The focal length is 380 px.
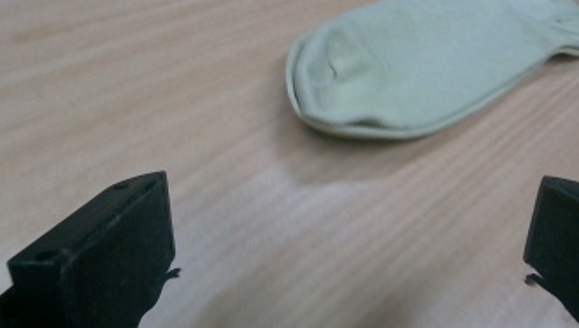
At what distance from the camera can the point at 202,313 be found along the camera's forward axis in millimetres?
118

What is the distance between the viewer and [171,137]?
153mm

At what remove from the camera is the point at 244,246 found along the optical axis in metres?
0.13

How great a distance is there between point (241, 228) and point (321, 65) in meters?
0.08

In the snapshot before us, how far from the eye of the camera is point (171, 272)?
0.405 feet

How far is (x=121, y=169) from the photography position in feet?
0.47

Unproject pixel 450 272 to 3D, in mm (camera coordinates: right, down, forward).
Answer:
(56, 38, 129)

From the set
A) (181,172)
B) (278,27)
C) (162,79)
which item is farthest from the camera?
(278,27)

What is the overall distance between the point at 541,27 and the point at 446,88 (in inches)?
3.02

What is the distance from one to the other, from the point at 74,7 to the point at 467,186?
199 millimetres

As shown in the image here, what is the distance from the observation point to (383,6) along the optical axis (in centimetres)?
19.2

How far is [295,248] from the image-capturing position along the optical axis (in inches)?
5.16

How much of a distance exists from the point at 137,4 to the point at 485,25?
7.02 inches

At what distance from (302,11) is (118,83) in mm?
98

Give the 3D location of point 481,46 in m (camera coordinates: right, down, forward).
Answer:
(0.098, -0.060, 0.189)

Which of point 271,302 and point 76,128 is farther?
point 76,128

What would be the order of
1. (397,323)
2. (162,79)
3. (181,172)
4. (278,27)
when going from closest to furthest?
(397,323), (181,172), (162,79), (278,27)

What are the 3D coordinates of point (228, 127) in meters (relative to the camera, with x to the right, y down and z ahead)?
(-0.024, -0.015, 0.158)

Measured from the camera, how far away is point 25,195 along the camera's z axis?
136mm

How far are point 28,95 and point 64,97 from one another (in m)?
0.01

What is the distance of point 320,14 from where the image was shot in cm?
20.2

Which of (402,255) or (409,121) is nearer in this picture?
(402,255)

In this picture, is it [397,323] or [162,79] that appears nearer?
[397,323]
